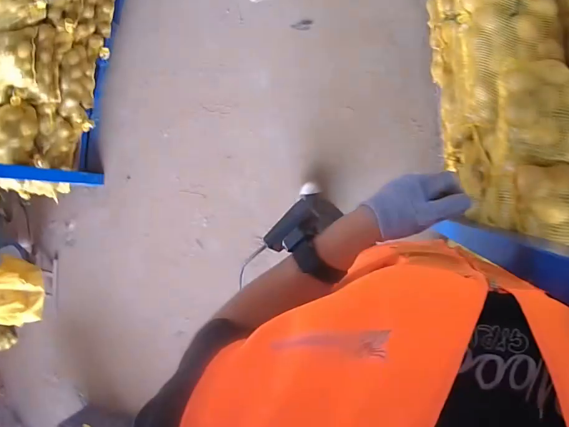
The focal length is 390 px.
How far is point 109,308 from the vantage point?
67.45 inches

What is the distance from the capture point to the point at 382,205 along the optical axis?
0.418m

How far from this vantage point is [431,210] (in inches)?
15.84

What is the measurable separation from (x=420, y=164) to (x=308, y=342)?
1276 millimetres

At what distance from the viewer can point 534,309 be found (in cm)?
24.2

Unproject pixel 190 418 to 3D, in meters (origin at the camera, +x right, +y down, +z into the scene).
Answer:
(-0.063, 0.126, 0.209)

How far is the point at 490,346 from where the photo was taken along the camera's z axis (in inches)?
9.00

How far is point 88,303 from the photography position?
5.709ft

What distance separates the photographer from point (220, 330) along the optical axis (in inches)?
16.35

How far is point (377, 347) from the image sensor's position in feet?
0.768

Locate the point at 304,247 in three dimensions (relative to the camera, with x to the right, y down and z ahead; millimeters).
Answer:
(23, 38, 438)

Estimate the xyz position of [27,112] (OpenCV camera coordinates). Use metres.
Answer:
(-1.001, -0.330, 1.185)

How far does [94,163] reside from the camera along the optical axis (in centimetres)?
164.7
